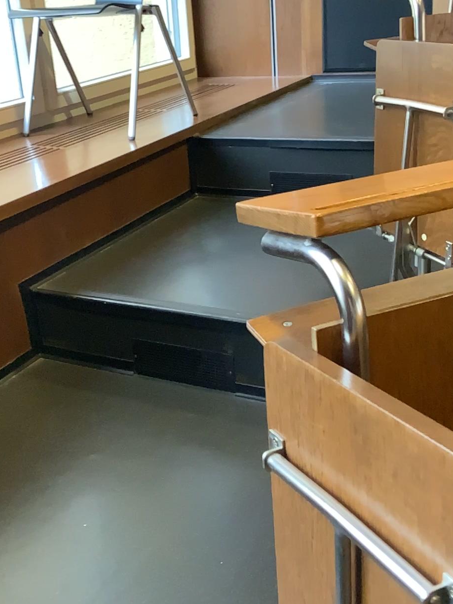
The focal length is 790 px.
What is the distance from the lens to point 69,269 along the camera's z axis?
2.33 meters

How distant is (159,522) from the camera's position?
1577mm

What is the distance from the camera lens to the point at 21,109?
2.96 metres

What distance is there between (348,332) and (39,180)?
1702 mm

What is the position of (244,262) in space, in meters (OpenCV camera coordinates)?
(0.05, -0.12, 2.30)

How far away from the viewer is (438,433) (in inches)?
24.1

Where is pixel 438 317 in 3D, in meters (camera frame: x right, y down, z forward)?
(0.22, 0.02, 0.84)

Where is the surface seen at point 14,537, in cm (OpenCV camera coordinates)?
(-41, 45, 154)

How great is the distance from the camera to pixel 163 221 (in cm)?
271

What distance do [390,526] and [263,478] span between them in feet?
3.11

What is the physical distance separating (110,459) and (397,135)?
3.05 ft

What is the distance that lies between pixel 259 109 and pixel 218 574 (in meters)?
2.41

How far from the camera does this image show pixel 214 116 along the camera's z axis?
10.9 feet

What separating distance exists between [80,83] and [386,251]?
1.92 m

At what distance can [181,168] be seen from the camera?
299 cm

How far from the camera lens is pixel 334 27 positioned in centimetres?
383

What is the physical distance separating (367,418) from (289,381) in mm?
122

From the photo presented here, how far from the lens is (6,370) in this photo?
7.20 feet
